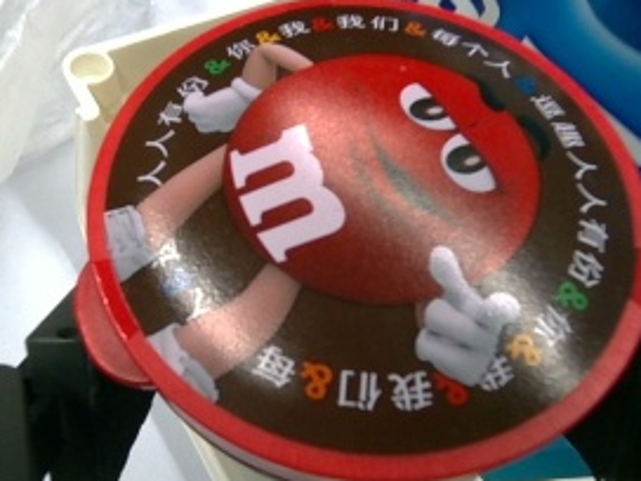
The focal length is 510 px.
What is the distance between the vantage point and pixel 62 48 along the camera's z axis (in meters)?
0.24

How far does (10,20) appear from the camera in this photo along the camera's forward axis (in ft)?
0.63

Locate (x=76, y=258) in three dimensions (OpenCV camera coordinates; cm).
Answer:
(-11.8, 0.9, 24.2)

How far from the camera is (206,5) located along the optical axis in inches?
13.41

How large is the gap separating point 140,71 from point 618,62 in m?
0.18

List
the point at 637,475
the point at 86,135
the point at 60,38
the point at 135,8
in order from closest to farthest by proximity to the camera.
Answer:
the point at 637,475
the point at 86,135
the point at 60,38
the point at 135,8

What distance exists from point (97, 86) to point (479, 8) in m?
0.14

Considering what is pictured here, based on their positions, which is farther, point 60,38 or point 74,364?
point 60,38

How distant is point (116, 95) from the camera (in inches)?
8.11

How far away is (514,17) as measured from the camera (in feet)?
0.44

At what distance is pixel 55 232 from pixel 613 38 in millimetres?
238

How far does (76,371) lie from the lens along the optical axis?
0.06m

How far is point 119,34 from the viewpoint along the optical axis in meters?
0.30

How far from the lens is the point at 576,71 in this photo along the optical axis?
0.434 ft

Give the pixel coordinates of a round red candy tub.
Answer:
[361, 244]

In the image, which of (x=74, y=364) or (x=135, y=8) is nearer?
(x=74, y=364)

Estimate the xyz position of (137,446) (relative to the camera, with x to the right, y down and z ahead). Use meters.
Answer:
(-0.076, 0.086, 0.210)

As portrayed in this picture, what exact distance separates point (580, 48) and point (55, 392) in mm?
136
